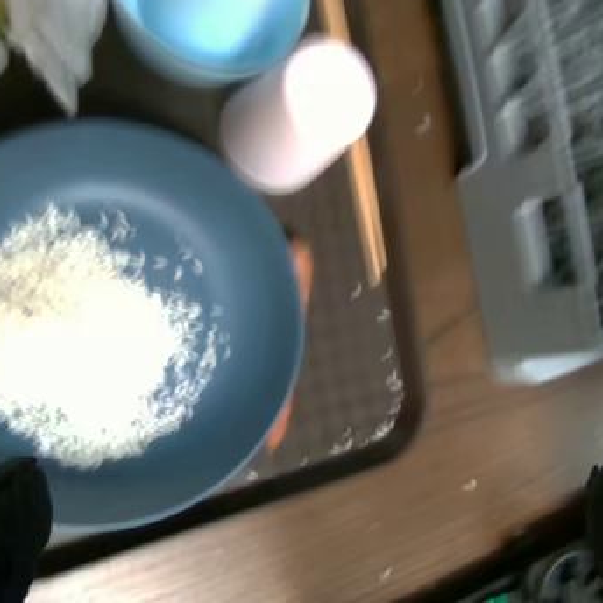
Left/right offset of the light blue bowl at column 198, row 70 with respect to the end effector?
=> Left 68 mm.
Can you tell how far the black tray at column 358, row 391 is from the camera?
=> 396 mm.
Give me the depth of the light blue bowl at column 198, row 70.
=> 325 mm.
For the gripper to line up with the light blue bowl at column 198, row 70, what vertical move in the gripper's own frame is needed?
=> Up 41 mm.
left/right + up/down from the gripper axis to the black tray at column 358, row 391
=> Right 28 mm / down 167 mm.
